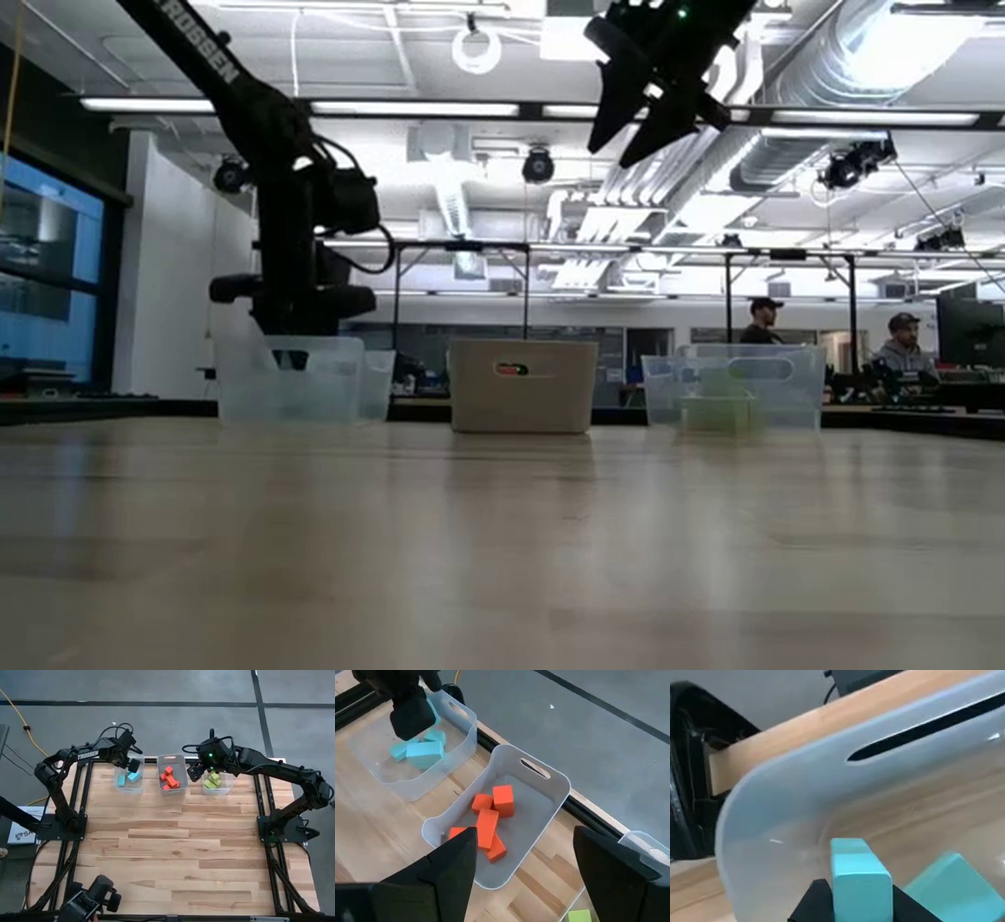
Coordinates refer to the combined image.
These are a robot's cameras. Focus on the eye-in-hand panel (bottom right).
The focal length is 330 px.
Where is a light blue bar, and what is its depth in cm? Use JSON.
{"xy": [861, 912], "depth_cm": 7.9}
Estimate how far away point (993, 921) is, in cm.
12.2
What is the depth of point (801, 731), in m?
0.165
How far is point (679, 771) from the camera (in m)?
0.141
